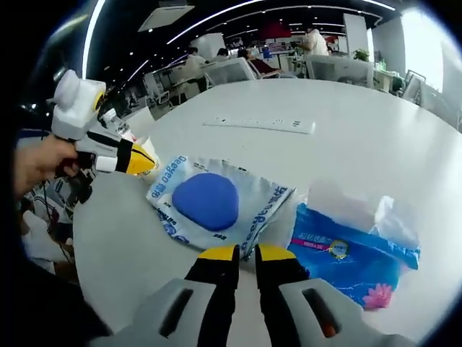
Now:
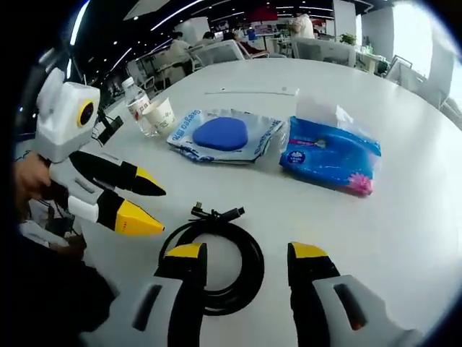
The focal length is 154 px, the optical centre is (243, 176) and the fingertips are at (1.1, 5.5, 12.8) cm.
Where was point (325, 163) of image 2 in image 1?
[340, 278]
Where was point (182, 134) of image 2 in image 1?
[162, 189]
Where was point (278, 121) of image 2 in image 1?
[283, 189]
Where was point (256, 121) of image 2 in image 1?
[251, 186]
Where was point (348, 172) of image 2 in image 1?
[367, 288]
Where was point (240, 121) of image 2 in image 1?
[230, 184]
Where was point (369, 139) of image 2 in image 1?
[408, 241]
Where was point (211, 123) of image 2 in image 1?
[195, 181]
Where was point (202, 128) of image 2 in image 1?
[184, 186]
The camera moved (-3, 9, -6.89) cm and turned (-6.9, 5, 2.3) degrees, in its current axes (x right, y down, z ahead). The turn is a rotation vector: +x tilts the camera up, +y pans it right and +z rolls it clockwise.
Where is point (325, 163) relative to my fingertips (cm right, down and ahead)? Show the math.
In image 1: (340, 278)
Lens distortion: too large to triangulate
Depth by eye ≈ 17.8 cm
Right of the camera ≈ 10.6 cm
Down from the camera ≈ -1.8 cm
Offset = (right, down, depth) - fingertips = (10.6, -1.8, 17.8) - (1.1, 5.5, 12.8) = (9.5, -7.3, 5.0) cm
Between the fingers? no
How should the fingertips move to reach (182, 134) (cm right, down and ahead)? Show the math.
In image 1: (162, 189)
Lens distortion: too large to triangulate
Depth by eye ≈ 29.9 cm
Right of the camera ≈ -13.1 cm
Down from the camera ≈ -9.1 cm
Offset = (right, down, depth) - fingertips = (-13.1, -9.1, 29.9) - (1.1, 5.5, 12.8) = (-14.2, -14.6, 17.1) cm
Between the fingers? no
